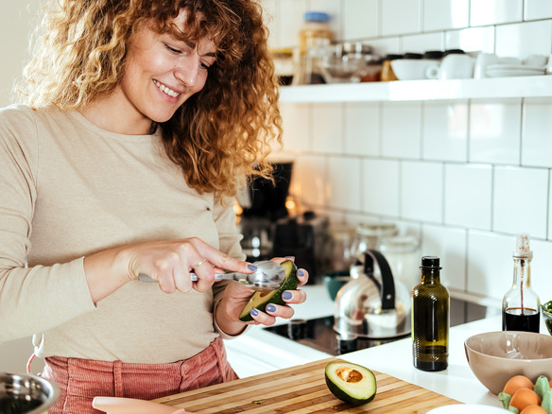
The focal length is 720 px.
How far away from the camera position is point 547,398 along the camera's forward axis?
3.39 feet

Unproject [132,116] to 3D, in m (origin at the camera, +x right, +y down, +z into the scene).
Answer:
(-0.27, -0.17, 1.35)

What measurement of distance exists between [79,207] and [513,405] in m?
0.76

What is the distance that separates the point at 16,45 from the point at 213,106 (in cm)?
117

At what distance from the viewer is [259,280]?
1224mm

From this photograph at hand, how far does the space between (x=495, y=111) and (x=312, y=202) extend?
0.85m

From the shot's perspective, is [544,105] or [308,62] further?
[308,62]

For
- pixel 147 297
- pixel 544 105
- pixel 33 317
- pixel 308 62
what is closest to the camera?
pixel 33 317

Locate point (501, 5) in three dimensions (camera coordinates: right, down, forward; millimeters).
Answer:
(582, -522, 1881)

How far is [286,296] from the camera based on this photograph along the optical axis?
127 centimetres

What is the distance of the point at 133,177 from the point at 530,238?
1.10 m

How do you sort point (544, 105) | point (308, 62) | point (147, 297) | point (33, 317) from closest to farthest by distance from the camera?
point (33, 317)
point (147, 297)
point (544, 105)
point (308, 62)

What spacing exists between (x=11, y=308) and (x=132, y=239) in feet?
0.88

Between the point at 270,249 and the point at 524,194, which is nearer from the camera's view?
the point at 524,194

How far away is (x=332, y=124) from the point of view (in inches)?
98.3

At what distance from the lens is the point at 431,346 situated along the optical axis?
54.1 inches

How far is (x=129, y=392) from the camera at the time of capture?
4.07 feet

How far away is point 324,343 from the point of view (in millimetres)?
1764

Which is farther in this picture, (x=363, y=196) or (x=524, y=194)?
(x=363, y=196)

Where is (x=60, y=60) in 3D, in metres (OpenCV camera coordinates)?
(-0.40, -0.27, 1.32)

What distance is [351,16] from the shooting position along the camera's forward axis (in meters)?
2.35

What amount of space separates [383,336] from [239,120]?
65cm

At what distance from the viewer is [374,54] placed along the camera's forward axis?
7.47 feet
